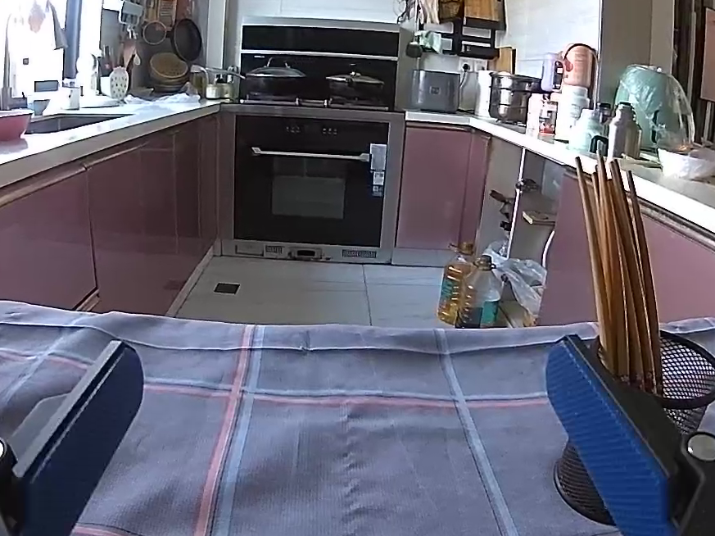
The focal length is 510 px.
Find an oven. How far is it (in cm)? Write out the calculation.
Location: (314, 175)
Edge pixels: (229, 178), (398, 187)
Size in the image = √((398 - 229)² + (187 - 178)²) = 169 px
Real size ≈ 84.6 cm
Distance = focal length × real size / size in the image = 510 × 84.6 / 169 = 255.3 cm
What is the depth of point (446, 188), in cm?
251.9
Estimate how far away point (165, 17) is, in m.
2.62
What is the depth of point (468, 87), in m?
2.79
